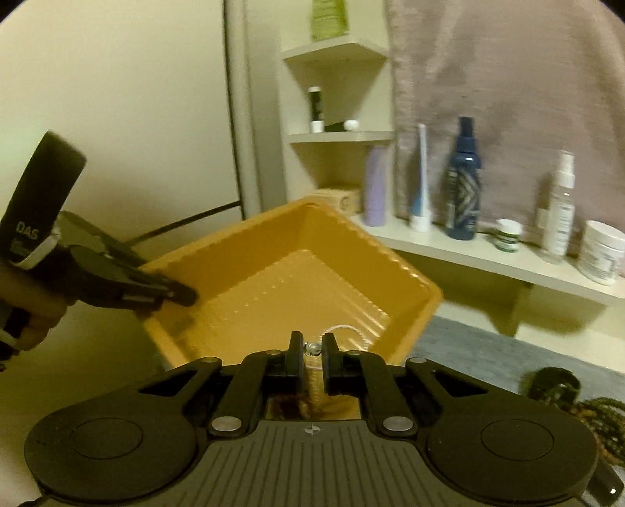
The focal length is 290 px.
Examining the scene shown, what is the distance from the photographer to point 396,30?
284 mm

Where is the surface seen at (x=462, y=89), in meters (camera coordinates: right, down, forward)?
(0.186, -0.223, 0.275)

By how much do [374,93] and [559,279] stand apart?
346 millimetres

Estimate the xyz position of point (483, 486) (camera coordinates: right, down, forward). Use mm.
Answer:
(30, 38, 33)

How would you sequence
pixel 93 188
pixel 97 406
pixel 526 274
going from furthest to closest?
1. pixel 93 188
2. pixel 526 274
3. pixel 97 406

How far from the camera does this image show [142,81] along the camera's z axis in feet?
1.100

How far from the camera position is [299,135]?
14.41 inches

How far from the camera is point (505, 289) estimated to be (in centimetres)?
34.0

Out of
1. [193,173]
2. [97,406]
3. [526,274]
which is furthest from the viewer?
[193,173]

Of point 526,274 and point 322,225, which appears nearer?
point 526,274

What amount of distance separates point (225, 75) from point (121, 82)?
7.88 inches

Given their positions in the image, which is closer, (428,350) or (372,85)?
(428,350)

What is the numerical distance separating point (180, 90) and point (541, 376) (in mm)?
631

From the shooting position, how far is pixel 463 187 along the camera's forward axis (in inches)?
11.79

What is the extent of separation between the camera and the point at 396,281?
0.338 meters

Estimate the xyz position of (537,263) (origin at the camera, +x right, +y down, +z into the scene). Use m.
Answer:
(0.254, -0.005, 0.256)

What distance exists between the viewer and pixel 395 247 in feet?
1.133

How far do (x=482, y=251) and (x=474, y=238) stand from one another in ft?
0.127

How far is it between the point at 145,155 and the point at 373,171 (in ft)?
1.149

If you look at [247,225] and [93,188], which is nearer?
[247,225]

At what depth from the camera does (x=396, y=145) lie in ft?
1.214

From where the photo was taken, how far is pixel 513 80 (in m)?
0.229

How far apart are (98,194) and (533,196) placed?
0.600 meters
